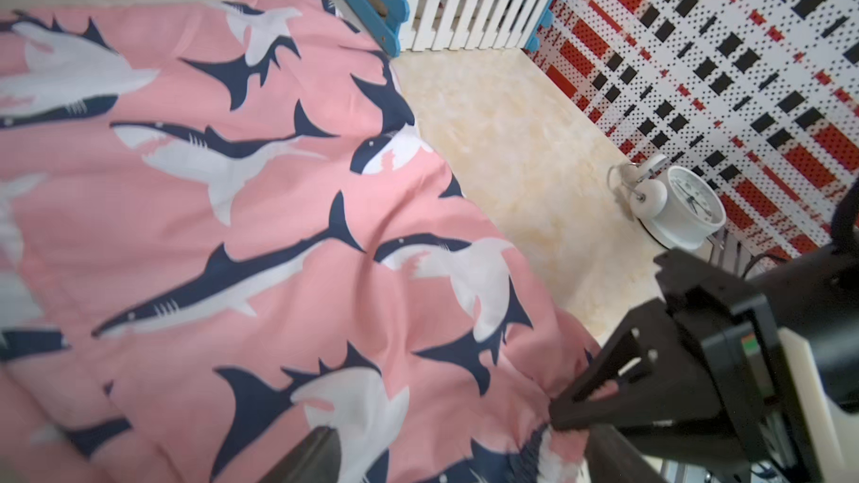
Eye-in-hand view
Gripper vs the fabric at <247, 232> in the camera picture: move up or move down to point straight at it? up
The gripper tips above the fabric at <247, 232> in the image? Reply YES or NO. NO
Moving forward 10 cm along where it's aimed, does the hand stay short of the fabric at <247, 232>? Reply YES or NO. YES
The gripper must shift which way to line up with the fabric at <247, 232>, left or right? left
